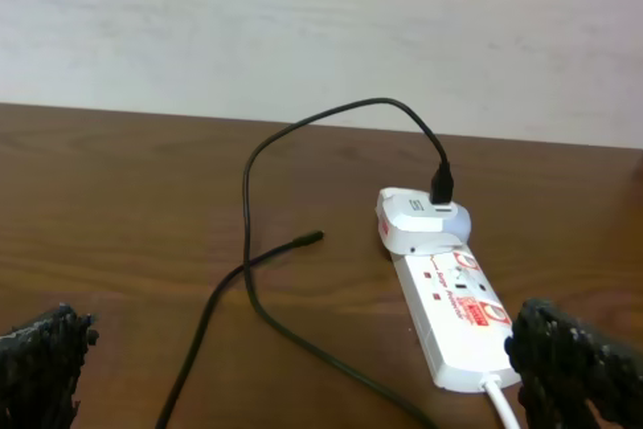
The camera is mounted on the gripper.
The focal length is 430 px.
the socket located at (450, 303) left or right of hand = right
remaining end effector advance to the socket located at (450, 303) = 0.170 m
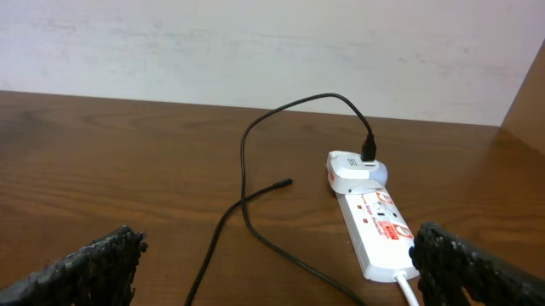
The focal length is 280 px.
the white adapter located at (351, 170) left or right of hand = right
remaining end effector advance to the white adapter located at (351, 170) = 0.233 m
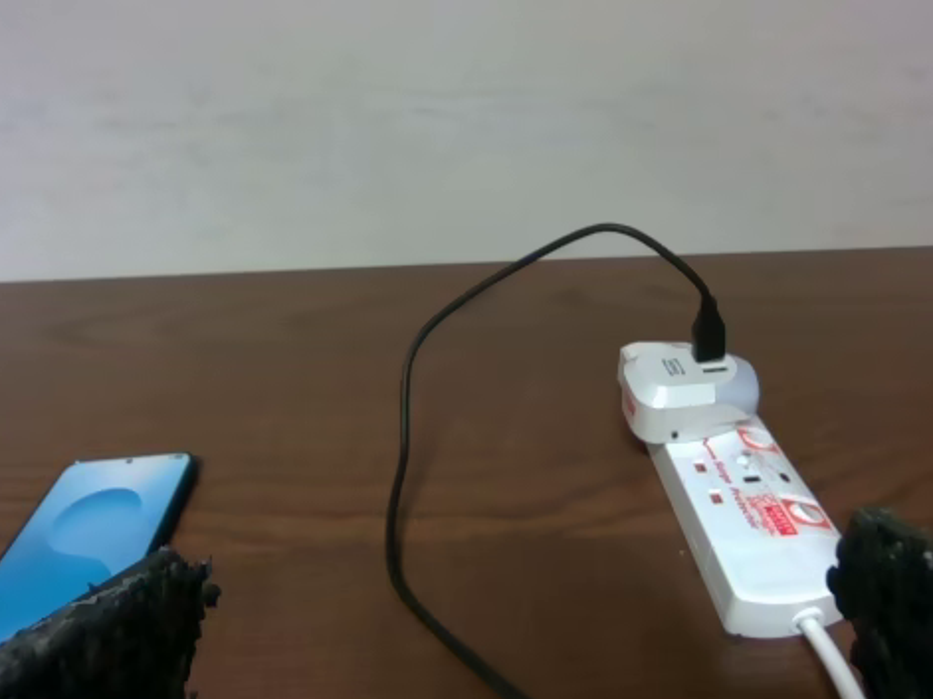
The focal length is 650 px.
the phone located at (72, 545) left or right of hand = left
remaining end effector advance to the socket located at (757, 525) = 0.162 m
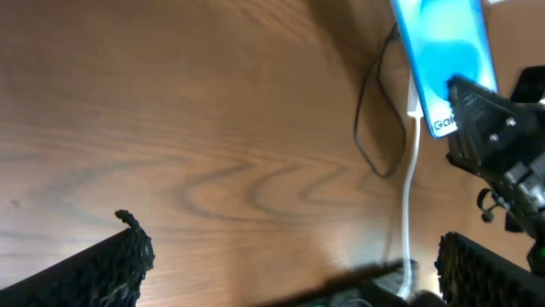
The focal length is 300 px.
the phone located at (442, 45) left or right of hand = right
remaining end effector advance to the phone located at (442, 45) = 0.204 m
